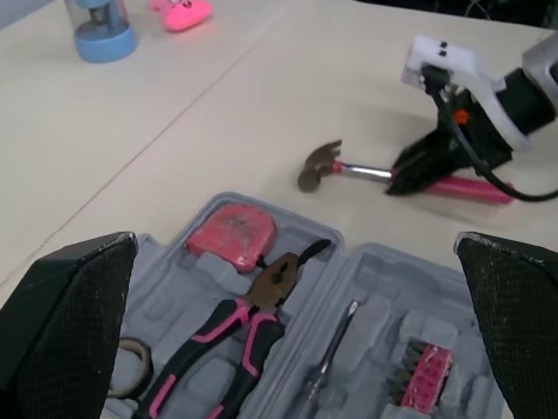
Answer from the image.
1. Quick one: depth of the point at column 466, row 384 in meters? Number only.
0.294
2. How far away from the viewer does the screwdriver at pixel column 320, row 373 sit in meters? Number only.
0.299
3. How far is the point at column 386, row 316 from where the picture was taken in meters? Number only.
0.325
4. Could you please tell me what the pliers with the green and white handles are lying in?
The pliers' handles are black and pink.
5. distance from camera to the point at column 388, row 251 in meters? Number only.
0.360
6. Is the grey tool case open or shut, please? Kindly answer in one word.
Open
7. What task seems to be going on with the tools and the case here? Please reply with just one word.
Packing
